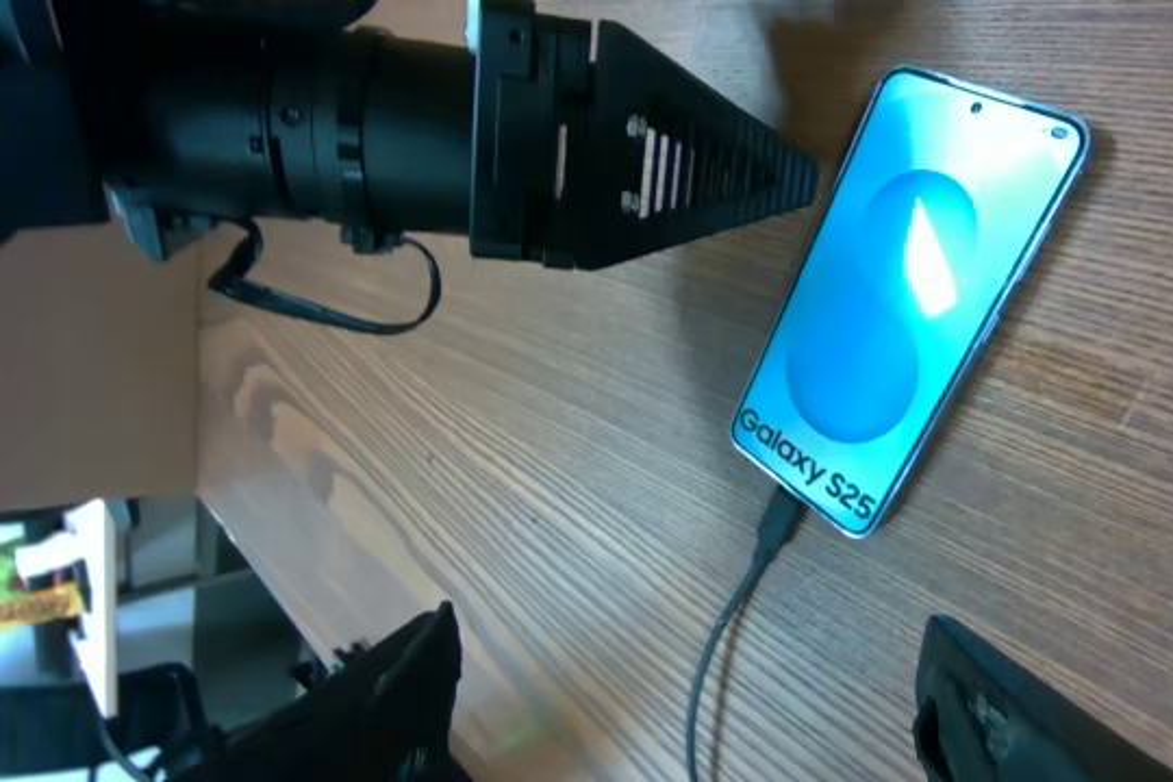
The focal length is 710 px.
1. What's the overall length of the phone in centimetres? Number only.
14.4
